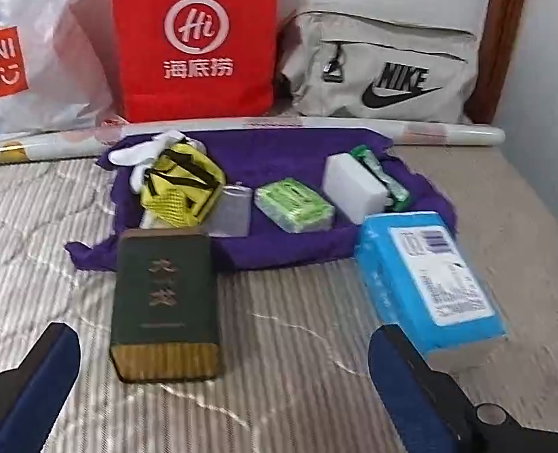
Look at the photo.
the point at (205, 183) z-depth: 0.451 m.
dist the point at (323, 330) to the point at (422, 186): 0.213 m.
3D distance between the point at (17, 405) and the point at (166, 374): 0.249 m.
